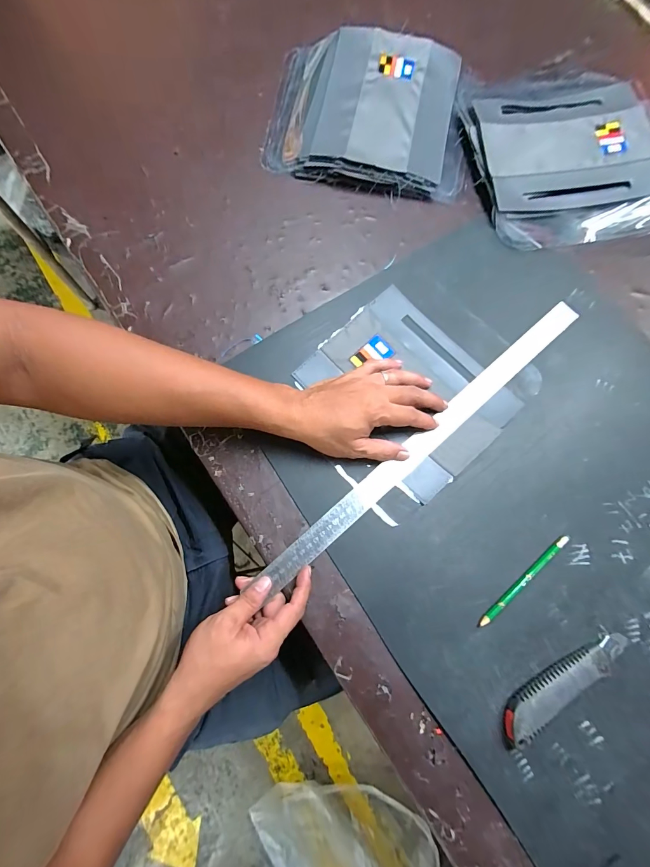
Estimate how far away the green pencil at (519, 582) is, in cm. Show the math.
Edges: (567, 536), (478, 627)
Real span across the line of sight ≈ 13.5 cm
Span in pixels = √((567 − 478)² + (627 − 536)²) = 127 px
Focal length ≈ 360 px
Depth = focal length × real span / span in pixels = 360 × 13.5 / 127 = 38.3 cm
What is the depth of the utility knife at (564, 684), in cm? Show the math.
Edges: (503, 738), (623, 635)
Real span across the line of sight ≈ 15.7 cm
Span in pixels = √((623 − 503)² + (738 − 635)²) = 158 px
Depth = focal length × real span / span in pixels = 360 × 15.7 / 158 = 35.8 cm
